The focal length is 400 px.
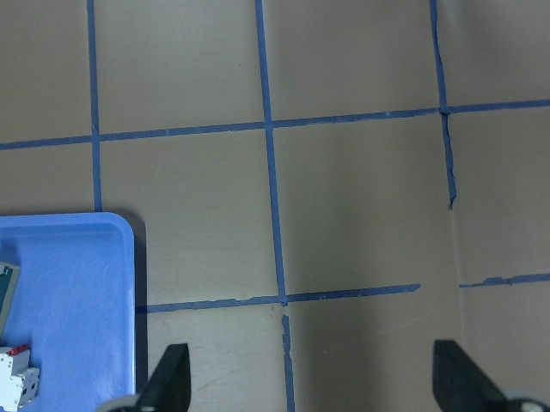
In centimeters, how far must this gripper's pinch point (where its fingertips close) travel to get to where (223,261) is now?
38.8

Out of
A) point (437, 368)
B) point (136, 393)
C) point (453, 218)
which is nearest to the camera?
point (437, 368)

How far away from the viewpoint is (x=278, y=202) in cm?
54.5

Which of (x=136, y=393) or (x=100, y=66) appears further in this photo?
(x=100, y=66)

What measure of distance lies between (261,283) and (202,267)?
8.3cm

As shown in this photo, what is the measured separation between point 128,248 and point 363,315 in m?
0.321

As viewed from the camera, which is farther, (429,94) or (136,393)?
(429,94)

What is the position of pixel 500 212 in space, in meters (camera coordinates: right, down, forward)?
(0.305, 0.007, 0.544)

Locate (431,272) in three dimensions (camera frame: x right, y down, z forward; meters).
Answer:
(0.208, 0.088, 0.538)

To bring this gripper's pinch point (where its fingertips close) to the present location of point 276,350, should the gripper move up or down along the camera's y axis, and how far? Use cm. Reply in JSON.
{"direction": "down", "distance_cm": 13.3}

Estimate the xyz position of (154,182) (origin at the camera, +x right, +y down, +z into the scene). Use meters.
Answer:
(-0.169, -0.035, 0.547)

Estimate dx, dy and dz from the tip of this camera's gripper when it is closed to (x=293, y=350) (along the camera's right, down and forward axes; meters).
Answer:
(0.009, 0.133, 0.370)

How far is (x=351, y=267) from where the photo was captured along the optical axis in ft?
1.767

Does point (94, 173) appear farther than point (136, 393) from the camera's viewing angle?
Yes

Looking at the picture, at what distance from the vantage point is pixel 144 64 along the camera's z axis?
0.560 meters

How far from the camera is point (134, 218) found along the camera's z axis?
21.39 inches

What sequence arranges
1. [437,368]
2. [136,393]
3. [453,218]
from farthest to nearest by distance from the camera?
1. [453,218]
2. [136,393]
3. [437,368]

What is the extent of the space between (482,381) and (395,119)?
0.484 metres

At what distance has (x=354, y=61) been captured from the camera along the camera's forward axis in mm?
561

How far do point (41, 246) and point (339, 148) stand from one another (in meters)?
0.426

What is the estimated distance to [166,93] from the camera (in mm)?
557

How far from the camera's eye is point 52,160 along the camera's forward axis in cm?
55.0

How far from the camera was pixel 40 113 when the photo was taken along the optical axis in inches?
21.83

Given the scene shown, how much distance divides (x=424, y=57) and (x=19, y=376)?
2.231 ft

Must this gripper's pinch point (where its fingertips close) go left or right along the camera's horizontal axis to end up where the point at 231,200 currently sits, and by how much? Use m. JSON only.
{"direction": "left", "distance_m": 0.075}

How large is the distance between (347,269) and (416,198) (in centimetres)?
13.5

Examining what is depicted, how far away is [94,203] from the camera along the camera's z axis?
545 mm
